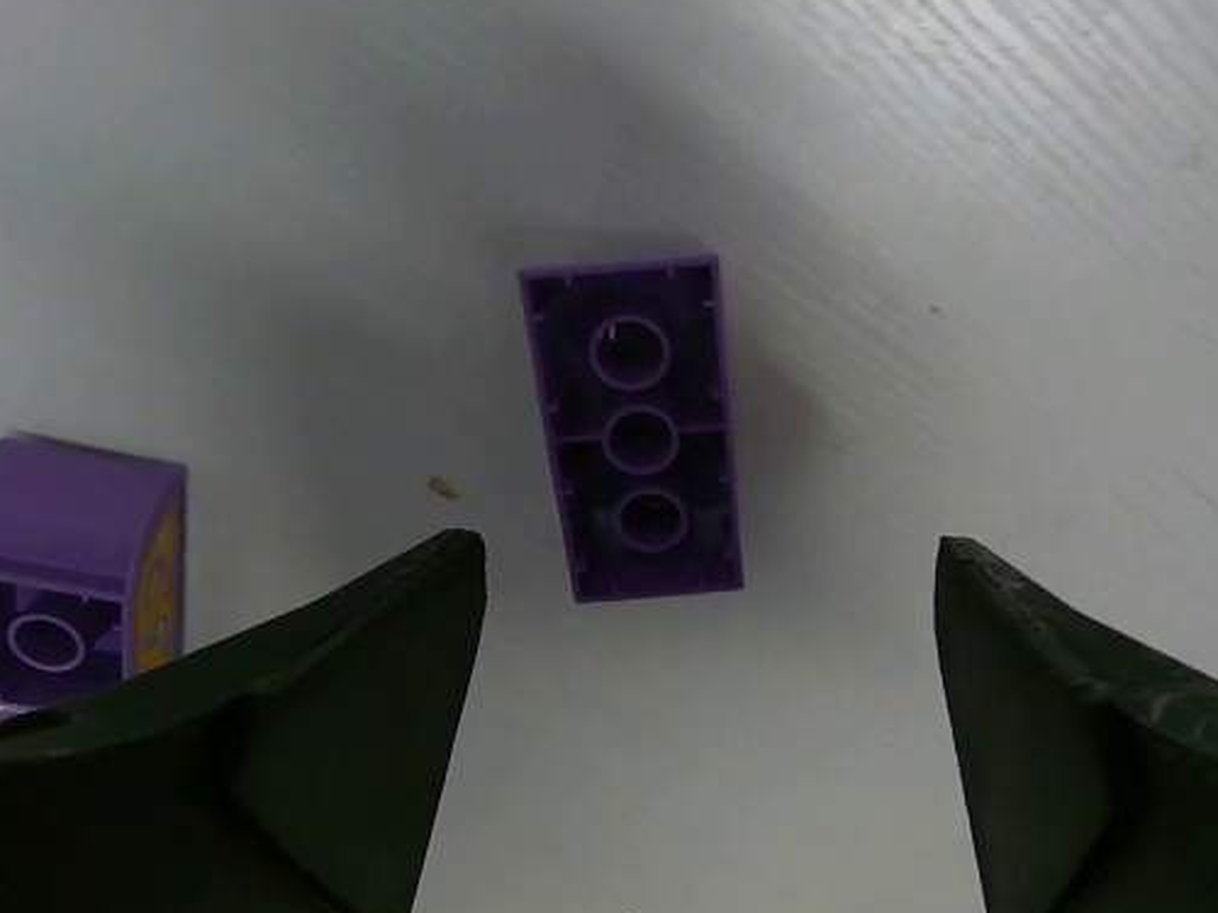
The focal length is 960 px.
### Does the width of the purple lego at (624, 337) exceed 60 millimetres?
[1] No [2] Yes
[1]

